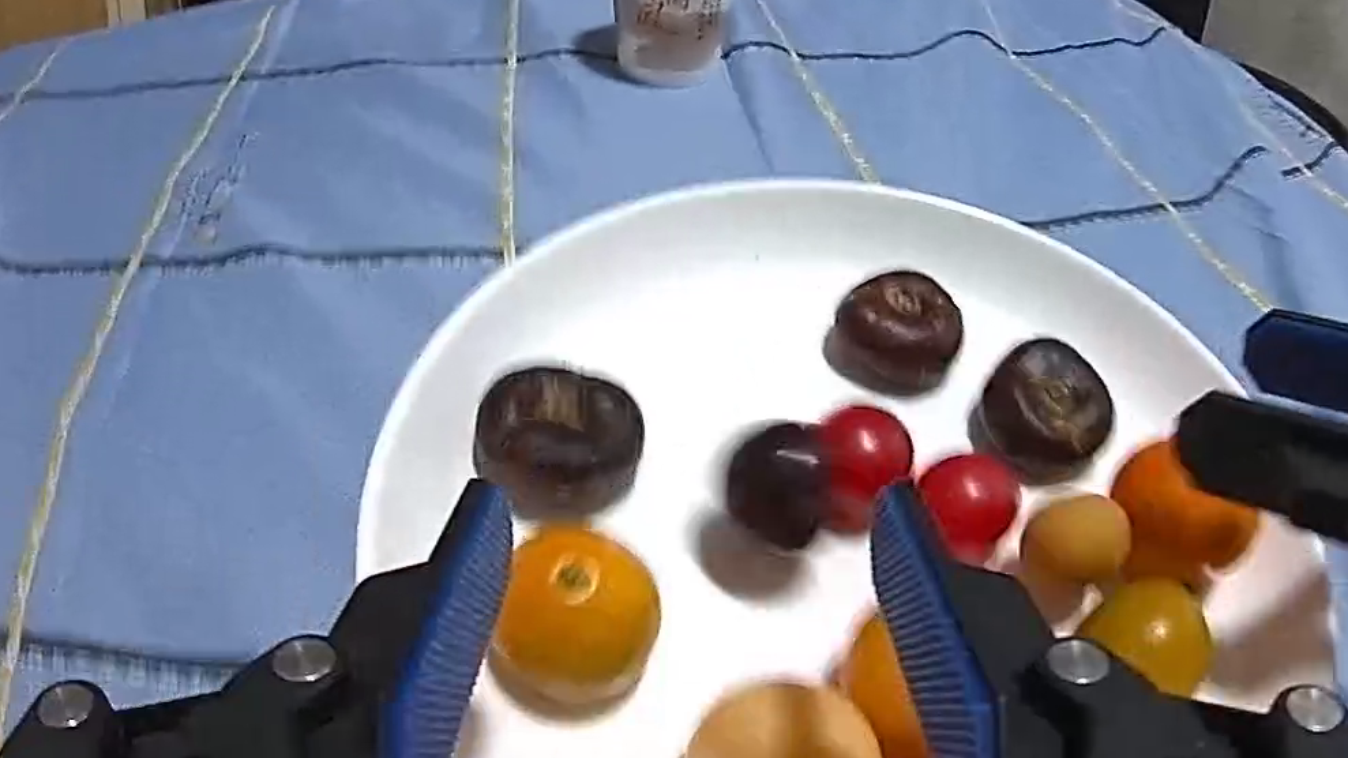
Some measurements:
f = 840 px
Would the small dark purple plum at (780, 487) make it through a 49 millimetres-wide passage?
Yes
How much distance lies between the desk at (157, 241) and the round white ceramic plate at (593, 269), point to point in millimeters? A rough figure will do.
193
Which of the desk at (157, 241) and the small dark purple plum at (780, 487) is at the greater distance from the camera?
desk
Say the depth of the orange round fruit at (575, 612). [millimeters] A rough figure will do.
154
